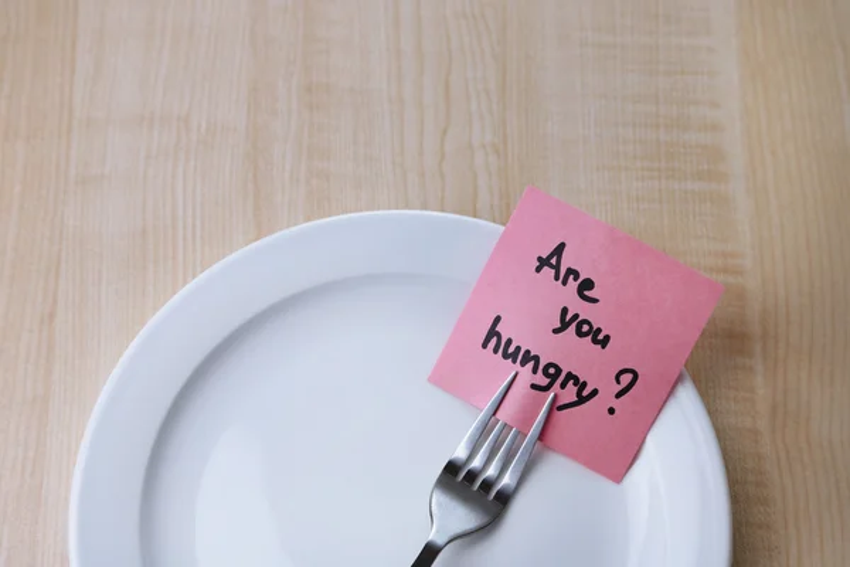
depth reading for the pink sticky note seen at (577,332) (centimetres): 44.6
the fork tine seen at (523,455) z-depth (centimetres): 43.9
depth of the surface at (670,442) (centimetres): 43.4
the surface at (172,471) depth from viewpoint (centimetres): 44.2
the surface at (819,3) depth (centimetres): 49.4
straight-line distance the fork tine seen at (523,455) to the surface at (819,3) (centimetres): 21.3
